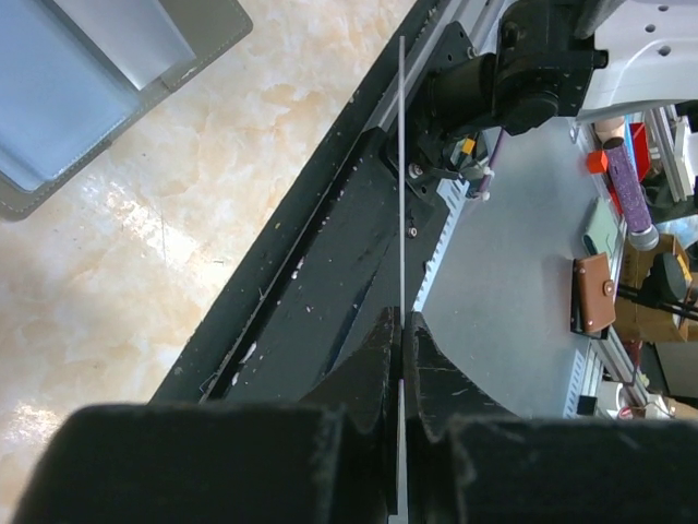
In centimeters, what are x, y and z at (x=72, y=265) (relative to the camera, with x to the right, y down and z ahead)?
(-12.9, 0.2, 23.6)

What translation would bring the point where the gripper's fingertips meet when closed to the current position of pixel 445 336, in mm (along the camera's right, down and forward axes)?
(74, 50, 285)

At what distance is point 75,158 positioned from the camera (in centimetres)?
22.8

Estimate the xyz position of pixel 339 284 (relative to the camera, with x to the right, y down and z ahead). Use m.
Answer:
(-0.006, 0.016, 0.349)

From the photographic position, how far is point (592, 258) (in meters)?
0.65

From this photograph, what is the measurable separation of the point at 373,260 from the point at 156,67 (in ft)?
0.64

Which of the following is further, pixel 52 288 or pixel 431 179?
pixel 431 179

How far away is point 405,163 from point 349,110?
0.211ft

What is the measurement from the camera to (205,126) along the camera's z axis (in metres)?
0.29

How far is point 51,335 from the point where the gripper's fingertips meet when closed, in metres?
0.17

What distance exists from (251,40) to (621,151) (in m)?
0.67

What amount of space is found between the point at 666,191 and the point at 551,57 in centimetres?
112.7

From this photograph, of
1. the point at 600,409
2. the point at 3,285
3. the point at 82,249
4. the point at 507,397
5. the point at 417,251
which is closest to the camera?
the point at 3,285

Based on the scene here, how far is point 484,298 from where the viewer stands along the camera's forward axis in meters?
0.48

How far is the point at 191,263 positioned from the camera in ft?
0.91

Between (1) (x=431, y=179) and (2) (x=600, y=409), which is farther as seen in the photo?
(2) (x=600, y=409)

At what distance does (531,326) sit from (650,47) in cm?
34.6

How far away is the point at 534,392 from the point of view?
1.825 ft

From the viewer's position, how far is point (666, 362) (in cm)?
367.4

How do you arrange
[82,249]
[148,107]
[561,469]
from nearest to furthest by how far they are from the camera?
[561,469]
[82,249]
[148,107]

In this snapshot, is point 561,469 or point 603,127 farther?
point 603,127

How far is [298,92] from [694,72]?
0.28m

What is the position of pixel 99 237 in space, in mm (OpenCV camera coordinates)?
(-121, -12, 245)

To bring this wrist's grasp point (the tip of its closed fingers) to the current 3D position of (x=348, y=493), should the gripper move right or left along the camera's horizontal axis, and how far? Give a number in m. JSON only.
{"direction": "left", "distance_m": 0.016}

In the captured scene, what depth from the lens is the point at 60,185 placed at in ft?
0.76

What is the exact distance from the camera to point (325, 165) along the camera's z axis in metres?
0.36

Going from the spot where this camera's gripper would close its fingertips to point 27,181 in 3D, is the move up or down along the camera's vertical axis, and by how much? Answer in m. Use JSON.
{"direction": "up", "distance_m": 0.054}
